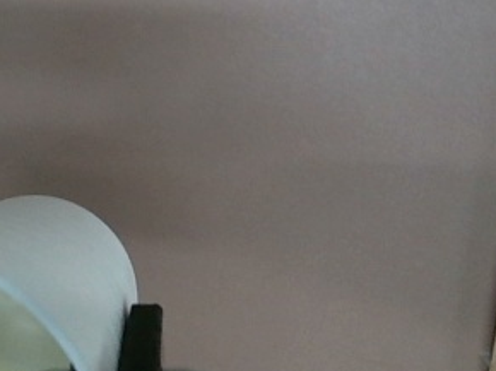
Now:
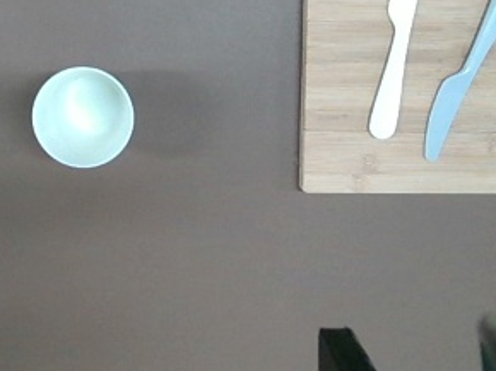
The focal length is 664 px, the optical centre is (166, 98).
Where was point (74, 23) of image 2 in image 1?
[95, 63]
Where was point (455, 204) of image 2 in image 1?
out of view
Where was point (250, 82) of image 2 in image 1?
[418, 207]
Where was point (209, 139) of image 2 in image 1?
[326, 300]
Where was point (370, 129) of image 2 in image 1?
out of view
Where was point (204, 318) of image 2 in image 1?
out of view
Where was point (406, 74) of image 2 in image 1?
out of view
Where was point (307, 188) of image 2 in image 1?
out of view
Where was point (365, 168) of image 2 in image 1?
out of view
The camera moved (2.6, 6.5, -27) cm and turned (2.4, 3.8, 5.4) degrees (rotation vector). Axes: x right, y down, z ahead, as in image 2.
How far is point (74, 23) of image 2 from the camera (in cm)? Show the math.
Same point in image 1: (95, 63)
Lens distortion: small
Without the rotation = (95, 63) rotated by (-2.4, -3.8, -5.4) degrees = (49, 100)
Shift in y = 100 - 23 = 77 px
Pixels from centre = 100 - 98 = 2 px
Depth = (focal length * move down - pixels from centre * move ahead) / shift = (664 * 6.5 - 2 * (-27)) / 77 = (4316 - (-54)) / 77 = 4370 / 77 = 56.8 cm
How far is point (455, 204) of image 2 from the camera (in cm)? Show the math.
Same point in image 1: out of view, so can't triangulate
Estimated depth ~ 58.2 cm
